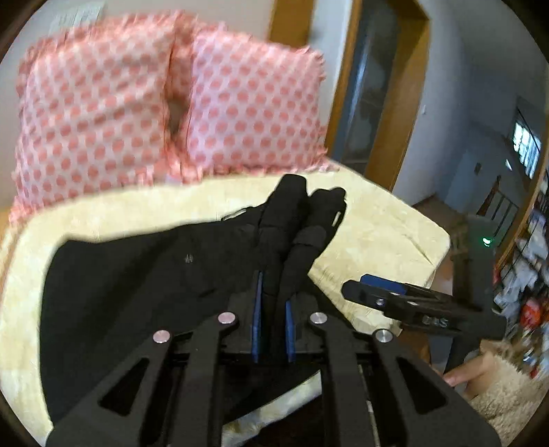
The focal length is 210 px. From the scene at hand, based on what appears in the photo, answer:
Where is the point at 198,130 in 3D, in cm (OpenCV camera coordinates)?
(-17.9, -22.2, 44.9)

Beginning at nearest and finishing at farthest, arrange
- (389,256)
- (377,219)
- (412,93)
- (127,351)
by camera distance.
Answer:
(127,351), (389,256), (377,219), (412,93)

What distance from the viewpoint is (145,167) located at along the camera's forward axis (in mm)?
382

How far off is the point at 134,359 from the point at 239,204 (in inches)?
13.55

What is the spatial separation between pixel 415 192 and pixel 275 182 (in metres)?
2.222

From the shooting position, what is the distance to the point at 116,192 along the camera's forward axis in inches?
13.85

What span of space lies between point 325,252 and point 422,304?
18.5 cm

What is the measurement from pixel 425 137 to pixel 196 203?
2.030m

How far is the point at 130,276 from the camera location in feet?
0.643

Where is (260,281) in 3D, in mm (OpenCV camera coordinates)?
(-7, 28, 99)

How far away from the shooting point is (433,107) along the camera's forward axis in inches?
51.09

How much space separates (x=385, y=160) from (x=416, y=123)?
0.422 meters

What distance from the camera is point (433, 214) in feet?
7.481

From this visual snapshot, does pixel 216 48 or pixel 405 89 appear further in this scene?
pixel 405 89

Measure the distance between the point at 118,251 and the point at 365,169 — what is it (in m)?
1.857

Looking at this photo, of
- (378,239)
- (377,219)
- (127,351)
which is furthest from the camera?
(377,219)

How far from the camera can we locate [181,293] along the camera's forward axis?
0.197 meters

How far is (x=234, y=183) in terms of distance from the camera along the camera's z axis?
1.460 feet

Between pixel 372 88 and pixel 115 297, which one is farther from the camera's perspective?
pixel 372 88

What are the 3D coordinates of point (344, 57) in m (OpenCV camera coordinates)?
(0.289, -0.684, 0.643)

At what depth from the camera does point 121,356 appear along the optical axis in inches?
4.86

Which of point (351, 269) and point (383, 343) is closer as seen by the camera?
point (383, 343)

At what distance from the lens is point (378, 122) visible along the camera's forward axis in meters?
1.465
